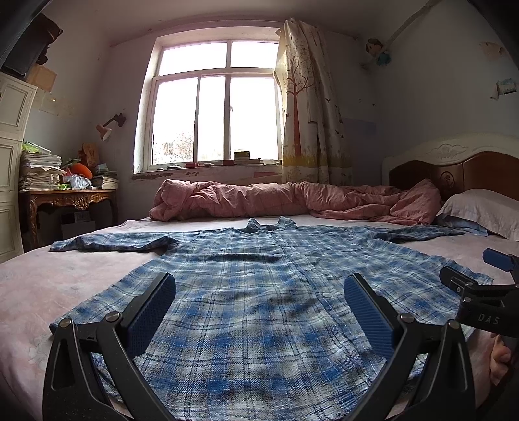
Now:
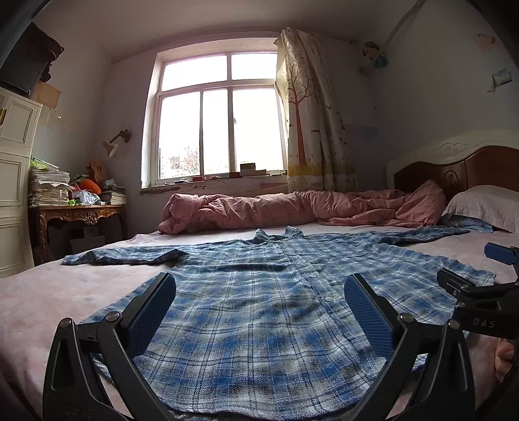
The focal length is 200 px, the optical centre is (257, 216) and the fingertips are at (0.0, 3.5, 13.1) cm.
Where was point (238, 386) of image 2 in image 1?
[234, 391]
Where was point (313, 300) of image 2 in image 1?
[309, 295]
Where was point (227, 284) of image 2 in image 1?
[218, 274]
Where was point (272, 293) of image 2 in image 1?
[266, 286]
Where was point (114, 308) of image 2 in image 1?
[99, 299]
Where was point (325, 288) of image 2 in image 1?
[322, 283]
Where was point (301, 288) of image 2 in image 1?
[296, 282]
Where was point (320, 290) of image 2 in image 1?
[317, 285]
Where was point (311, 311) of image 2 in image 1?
[308, 307]
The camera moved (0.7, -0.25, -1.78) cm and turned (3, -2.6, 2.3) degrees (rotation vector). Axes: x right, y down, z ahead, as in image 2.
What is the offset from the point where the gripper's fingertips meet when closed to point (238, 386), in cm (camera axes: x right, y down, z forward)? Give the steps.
In image 1: (234, 391)
Lens distortion: too large to triangulate
Estimated depth ≈ 10.6 cm
Right of the camera ≈ -1.4 cm
Down from the camera ≈ 12.4 cm
Offset = (right, down, depth) - fingertips = (-1.4, 12.4, 10.6) - (0.0, 3.5, 13.1) = (-1.4, 8.9, -2.5) cm
Between the fingers? no
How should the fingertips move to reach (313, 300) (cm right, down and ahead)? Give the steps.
In image 1: (309, 295)
Lens distortion: too large to triangulate
Estimated depth ≈ 24.0 cm
Right of the camera ≈ 7.4 cm
Down from the camera ≈ 11.1 cm
Offset = (right, down, depth) - fingertips = (7.4, 11.1, 24.0) - (0.0, 3.5, 13.1) = (7.4, 7.6, 10.9) cm
Between the fingers? no
